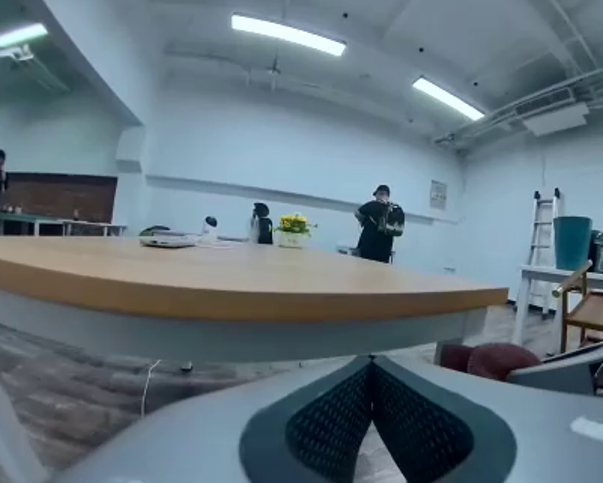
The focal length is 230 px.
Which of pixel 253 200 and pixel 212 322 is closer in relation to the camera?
pixel 212 322

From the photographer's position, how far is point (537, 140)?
86.08 inches

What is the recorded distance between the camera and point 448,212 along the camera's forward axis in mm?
3860

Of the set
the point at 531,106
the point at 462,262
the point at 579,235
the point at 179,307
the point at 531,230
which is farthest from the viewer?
the point at 462,262

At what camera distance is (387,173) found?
362.3cm

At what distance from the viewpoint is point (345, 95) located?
3.050 meters

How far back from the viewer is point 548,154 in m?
2.019

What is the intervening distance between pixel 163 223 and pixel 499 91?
5.340 metres

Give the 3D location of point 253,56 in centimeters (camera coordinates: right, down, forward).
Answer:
(-81.7, -253.4, 277.1)

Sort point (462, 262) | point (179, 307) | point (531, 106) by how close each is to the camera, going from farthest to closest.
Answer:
1. point (462, 262)
2. point (531, 106)
3. point (179, 307)

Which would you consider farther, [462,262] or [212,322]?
[462,262]

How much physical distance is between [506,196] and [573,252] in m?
3.176

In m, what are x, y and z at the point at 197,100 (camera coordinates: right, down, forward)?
(-1.615, -2.024, 3.092)

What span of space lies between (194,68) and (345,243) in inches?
140.06

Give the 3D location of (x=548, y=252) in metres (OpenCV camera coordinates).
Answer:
(3.411, 0.133, 1.982)

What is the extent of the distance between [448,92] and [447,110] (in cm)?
118.0

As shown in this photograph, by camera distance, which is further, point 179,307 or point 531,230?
point 531,230

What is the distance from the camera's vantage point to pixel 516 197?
2.604 metres

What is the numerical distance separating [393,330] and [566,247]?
4.122 feet

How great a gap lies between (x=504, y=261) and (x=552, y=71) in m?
3.068

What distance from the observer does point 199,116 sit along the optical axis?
3.121m

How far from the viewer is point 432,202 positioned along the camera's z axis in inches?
149.25

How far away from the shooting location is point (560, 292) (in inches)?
15.20
